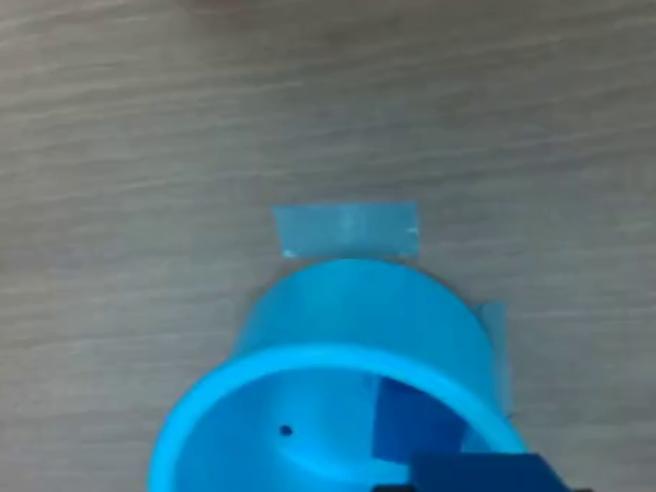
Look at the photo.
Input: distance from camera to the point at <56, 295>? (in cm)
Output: Somewhere near 29.4 centimeters.
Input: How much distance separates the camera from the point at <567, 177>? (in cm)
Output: It's roughly 25.7 centimeters from the lens.
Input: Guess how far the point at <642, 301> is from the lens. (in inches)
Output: Estimated at 10.6 inches.
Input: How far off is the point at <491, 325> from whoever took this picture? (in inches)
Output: The camera is 11.0 inches from the point at <491, 325>.
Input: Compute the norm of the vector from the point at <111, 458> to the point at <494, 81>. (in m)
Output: roughly 0.189 meters
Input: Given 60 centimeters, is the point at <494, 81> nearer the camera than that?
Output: yes
